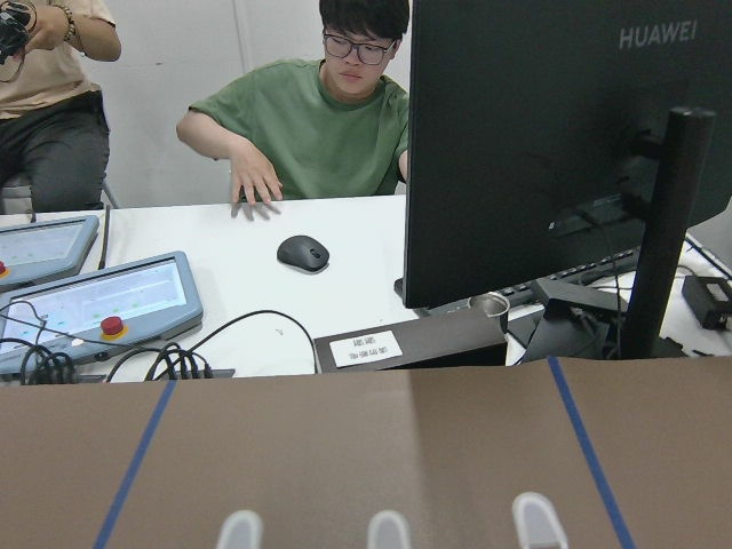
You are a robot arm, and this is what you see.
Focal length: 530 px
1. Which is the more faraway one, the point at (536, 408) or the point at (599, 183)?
the point at (599, 183)
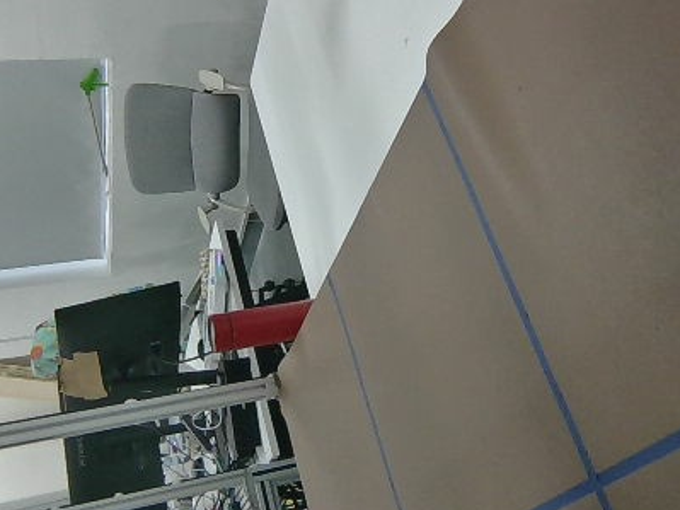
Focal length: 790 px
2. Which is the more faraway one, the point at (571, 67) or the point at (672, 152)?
the point at (571, 67)
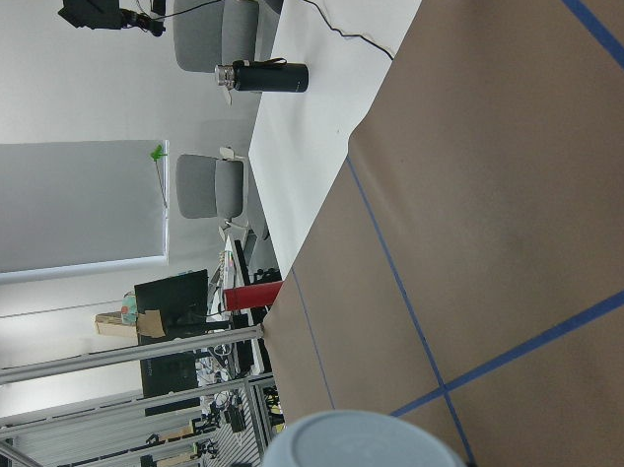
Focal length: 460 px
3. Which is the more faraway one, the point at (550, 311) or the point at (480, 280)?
the point at (480, 280)
